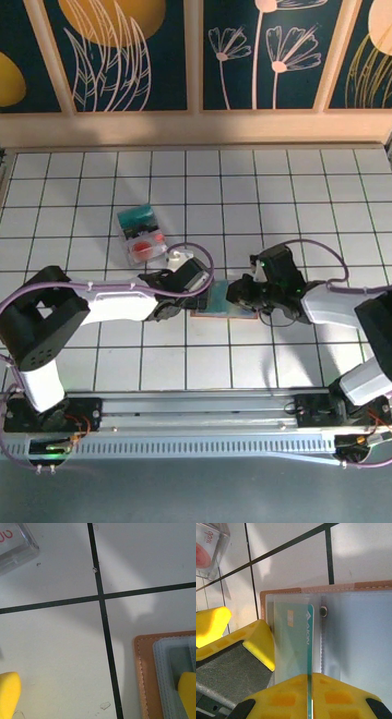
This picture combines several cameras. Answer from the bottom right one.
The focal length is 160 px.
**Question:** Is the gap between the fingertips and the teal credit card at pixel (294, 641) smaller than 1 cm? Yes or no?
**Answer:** No.

